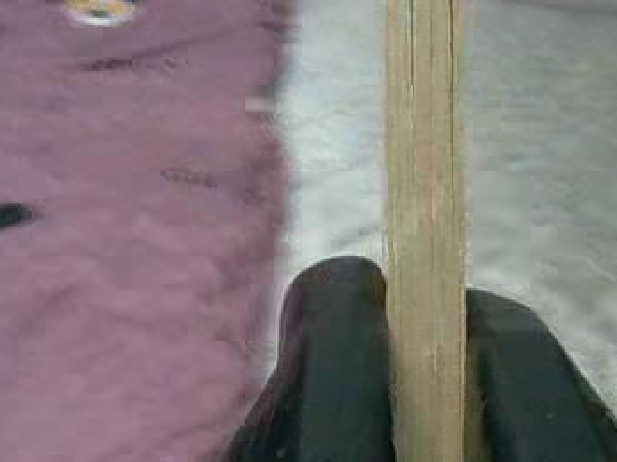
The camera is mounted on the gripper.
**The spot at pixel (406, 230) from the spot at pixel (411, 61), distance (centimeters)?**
About 2.0 centimeters

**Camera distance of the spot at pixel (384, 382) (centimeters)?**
About 6.8 centimeters

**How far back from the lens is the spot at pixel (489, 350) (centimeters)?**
About 7.4 centimeters

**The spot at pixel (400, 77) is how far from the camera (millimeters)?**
About 83 millimeters

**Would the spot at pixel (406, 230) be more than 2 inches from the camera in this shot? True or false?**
True

